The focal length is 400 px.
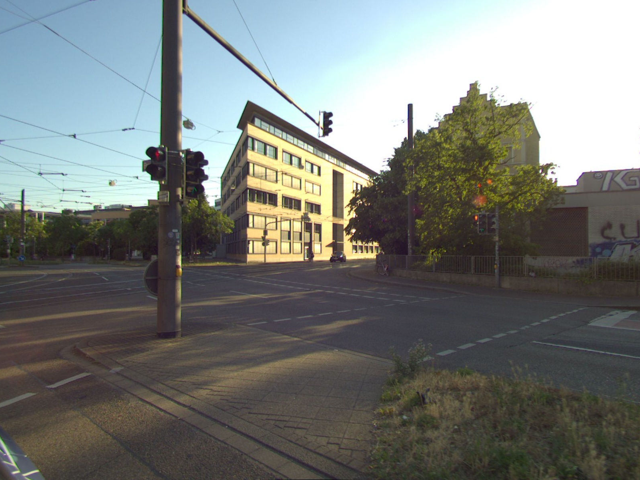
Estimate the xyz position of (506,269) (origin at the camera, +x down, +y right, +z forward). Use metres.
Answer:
(1.25, 8.17, 17.61)

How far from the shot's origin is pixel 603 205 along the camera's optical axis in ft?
77.7

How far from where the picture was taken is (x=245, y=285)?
66.6 ft

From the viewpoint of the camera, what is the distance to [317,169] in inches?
2926

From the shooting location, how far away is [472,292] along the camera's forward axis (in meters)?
17.1

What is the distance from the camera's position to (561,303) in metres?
13.7

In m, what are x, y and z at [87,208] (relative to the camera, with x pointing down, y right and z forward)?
(-2.52, -19.22, 32.78)

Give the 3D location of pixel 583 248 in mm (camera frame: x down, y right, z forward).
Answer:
(571, 18100, 27698)

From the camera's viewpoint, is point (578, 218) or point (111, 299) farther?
point (578, 218)

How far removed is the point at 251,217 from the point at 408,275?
3597cm

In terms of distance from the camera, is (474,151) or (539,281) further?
(474,151)

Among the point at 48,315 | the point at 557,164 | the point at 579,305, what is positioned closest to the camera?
the point at 48,315

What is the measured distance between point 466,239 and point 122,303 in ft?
47.9

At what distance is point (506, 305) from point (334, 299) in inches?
217

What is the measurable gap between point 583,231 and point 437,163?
11.3m

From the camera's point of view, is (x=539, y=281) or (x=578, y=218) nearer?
(x=539, y=281)

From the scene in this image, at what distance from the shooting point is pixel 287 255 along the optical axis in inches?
2508

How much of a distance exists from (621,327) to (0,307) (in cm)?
1678

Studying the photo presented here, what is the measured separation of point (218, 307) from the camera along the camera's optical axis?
464 inches

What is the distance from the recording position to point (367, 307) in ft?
39.0

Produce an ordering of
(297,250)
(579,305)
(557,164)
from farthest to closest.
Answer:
(297,250) > (557,164) > (579,305)

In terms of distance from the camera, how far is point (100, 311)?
11.0 meters

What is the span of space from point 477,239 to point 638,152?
4662 centimetres
